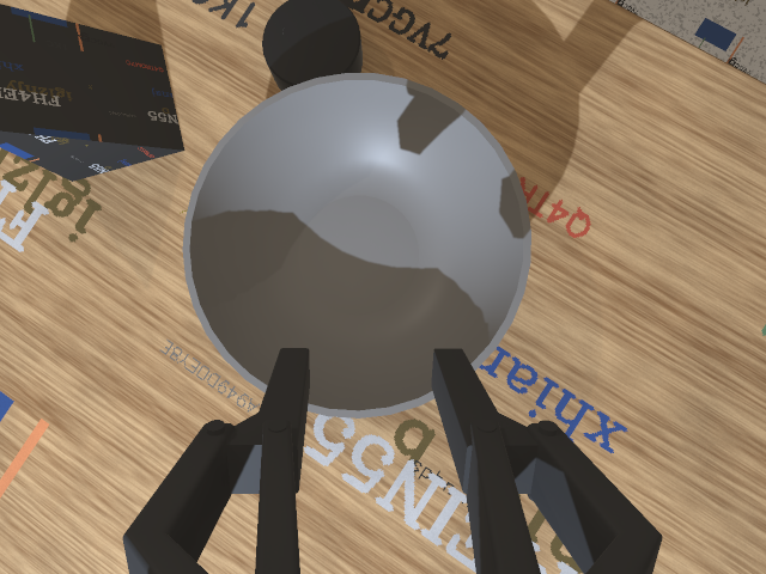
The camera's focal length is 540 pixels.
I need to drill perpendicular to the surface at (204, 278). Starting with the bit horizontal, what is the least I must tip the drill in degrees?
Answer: 22 degrees
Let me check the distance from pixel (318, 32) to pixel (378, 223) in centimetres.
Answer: 9.1 centimeters
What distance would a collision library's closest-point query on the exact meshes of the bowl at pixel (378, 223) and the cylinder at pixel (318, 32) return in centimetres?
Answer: 1.6 centimeters
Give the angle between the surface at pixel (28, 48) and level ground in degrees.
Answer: 51 degrees
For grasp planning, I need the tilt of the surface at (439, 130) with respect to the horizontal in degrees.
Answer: 60 degrees
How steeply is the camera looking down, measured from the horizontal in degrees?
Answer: 85 degrees
